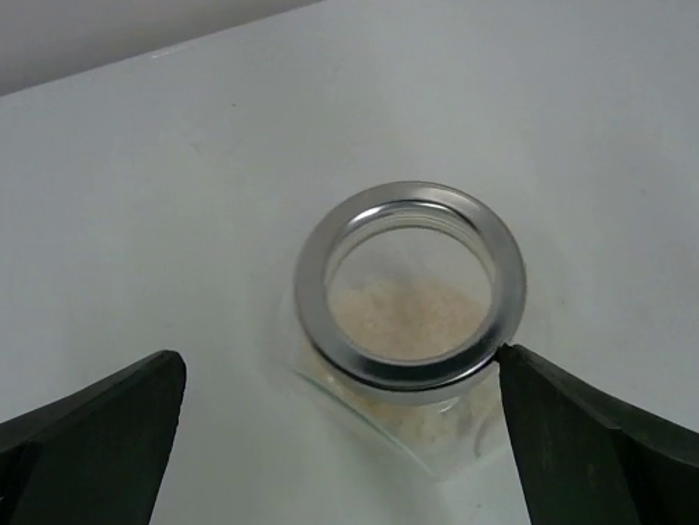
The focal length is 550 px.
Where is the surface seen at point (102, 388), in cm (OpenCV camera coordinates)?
(-5.1, 2.6, 11.3)

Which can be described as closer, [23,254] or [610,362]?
[610,362]

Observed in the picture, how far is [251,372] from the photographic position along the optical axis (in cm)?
26.0

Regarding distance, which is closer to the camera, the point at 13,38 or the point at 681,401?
the point at 681,401

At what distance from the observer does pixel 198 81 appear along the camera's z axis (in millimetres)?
352

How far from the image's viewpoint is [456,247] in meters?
0.277

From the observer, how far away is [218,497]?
236 mm

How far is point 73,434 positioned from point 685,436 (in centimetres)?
10.0

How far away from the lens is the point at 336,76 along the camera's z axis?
34.0cm

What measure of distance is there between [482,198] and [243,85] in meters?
0.164

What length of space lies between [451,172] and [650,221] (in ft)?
0.337

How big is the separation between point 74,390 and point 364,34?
0.266m

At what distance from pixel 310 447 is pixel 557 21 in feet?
0.946

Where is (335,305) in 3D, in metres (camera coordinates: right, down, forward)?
(-0.007, 0.021, 0.270)

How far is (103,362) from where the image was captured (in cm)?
27.2

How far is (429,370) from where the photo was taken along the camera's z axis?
150mm

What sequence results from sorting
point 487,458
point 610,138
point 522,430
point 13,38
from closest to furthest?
point 522,430, point 487,458, point 610,138, point 13,38

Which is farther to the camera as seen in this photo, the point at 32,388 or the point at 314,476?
the point at 32,388

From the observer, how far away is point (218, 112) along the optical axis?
33.8 cm

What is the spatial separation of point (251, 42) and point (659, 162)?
25.4cm

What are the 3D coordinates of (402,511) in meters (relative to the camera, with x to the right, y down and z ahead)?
(0.022, 0.104, 0.224)

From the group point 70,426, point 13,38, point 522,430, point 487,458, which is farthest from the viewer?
point 13,38

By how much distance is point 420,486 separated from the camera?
228mm
